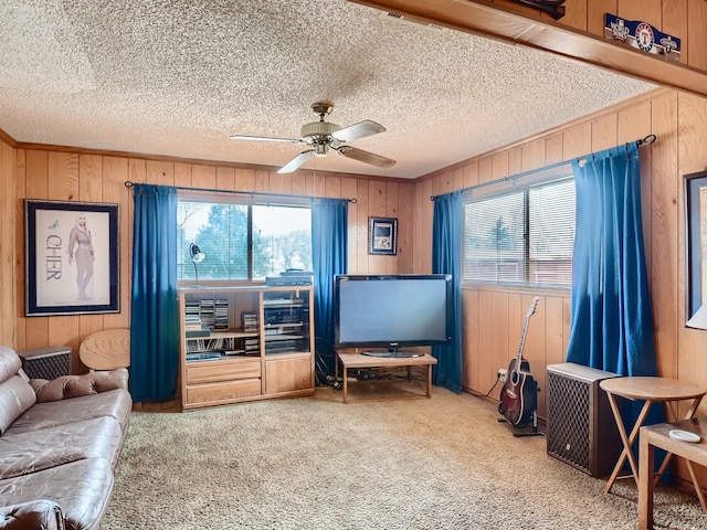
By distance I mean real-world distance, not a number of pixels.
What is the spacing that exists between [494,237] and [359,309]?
1522 mm

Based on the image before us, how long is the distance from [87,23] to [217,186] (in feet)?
8.73

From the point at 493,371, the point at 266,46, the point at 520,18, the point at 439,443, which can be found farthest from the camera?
the point at 493,371

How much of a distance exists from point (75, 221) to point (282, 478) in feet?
10.3

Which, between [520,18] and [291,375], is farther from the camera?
[291,375]

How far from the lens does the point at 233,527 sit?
7.04 ft

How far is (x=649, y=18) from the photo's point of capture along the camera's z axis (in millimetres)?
1569

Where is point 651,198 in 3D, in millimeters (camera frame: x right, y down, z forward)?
(1892, -425, 2701)

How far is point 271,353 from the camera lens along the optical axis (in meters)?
4.35

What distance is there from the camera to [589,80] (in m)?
2.49

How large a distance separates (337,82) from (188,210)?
8.63ft

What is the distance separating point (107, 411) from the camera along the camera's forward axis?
2.68 metres

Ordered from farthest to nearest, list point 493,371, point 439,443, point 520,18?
point 493,371 > point 439,443 > point 520,18

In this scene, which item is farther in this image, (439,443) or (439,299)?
(439,299)

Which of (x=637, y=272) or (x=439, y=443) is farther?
(x=439, y=443)

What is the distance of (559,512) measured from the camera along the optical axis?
7.42 feet

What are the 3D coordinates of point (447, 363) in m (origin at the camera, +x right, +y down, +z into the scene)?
(1.04, 1.09, 4.67)

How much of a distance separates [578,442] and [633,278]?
1.10m

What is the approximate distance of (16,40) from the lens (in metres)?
2.04

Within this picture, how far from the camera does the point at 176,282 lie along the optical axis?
4305 mm

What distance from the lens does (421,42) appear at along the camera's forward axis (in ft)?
6.77

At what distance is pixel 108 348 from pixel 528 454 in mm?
3777

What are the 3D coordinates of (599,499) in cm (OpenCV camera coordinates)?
(138, 132, 239)
